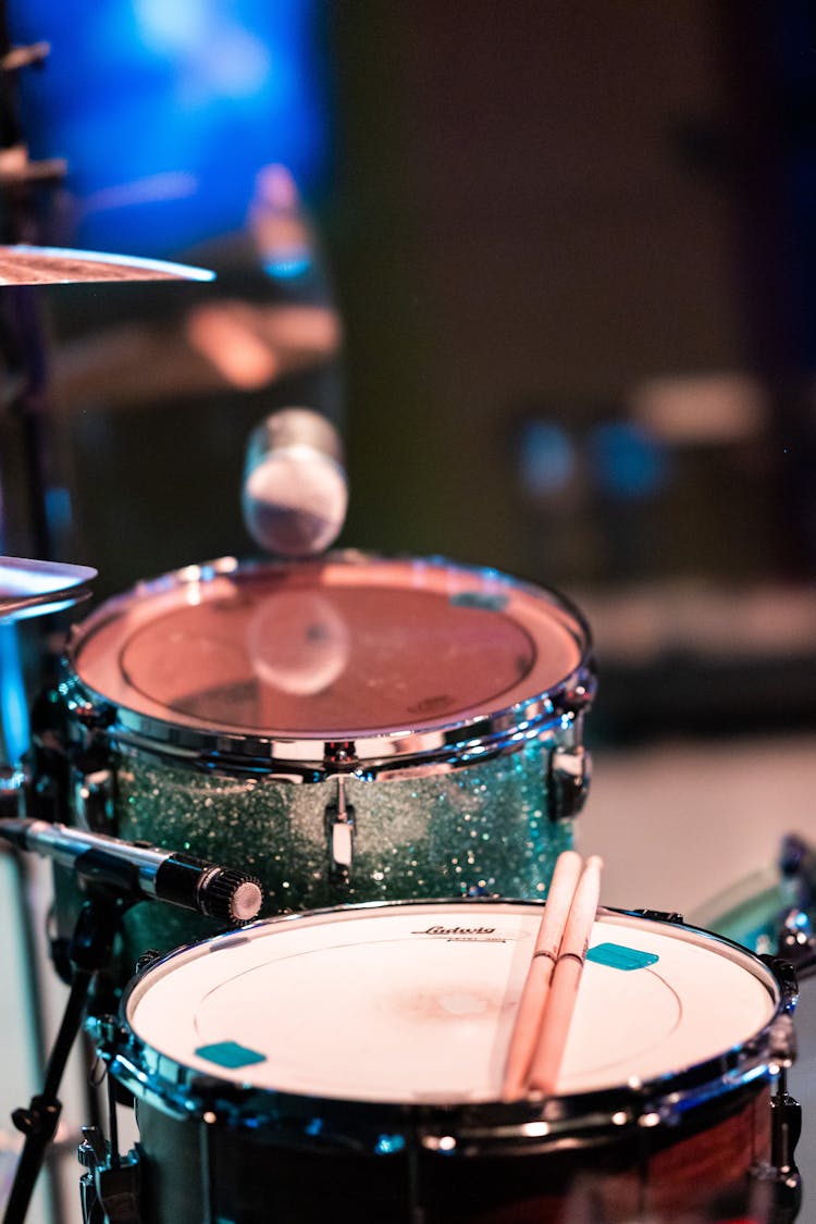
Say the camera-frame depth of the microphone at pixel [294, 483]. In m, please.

Depth: 1.764 m.

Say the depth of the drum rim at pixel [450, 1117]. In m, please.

Depth: 1.139 m.

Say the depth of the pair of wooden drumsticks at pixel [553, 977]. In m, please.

Depth: 1.250 m.

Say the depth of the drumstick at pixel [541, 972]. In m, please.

Depth: 1.243 m.

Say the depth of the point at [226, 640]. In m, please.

Depth: 1.706 m.

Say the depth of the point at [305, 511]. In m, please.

Depth: 1.774 m.

